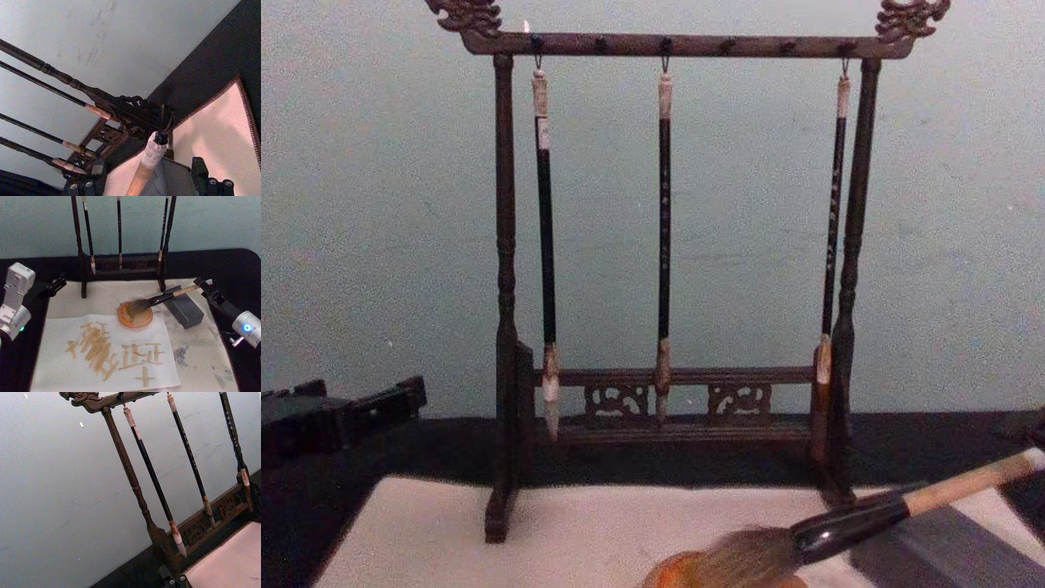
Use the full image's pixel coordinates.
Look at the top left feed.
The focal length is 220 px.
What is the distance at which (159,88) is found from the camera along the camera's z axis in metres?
0.471

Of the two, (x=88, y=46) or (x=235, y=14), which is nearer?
(x=235, y=14)

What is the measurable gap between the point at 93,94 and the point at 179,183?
15.4 cm

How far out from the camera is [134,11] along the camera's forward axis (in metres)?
0.373

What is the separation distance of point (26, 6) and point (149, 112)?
29.7cm

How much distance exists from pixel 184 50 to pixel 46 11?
0.872 feet

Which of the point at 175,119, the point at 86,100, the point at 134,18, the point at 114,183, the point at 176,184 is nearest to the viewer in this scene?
the point at 176,184

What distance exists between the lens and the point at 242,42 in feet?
0.904

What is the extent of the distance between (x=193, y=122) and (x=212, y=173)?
8.3 cm

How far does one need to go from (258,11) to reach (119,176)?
377mm

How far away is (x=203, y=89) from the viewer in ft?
1.027

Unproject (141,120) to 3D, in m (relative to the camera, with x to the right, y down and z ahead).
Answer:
(0.017, 0.033, 0.312)

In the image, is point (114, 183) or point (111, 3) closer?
point (111, 3)

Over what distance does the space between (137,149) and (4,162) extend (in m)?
0.781

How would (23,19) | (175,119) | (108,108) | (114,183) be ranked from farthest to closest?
(114,183)
(23,19)
(175,119)
(108,108)

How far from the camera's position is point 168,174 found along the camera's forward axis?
223 mm

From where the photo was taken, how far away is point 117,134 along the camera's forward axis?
0.357 m

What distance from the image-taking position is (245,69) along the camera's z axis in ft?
0.823

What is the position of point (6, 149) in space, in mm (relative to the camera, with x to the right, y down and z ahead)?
(-478, 201, 850)

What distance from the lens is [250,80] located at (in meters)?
0.235

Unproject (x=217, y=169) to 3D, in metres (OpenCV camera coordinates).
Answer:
(0.089, 0.074, 0.218)

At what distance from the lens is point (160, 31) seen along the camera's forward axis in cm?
39.3
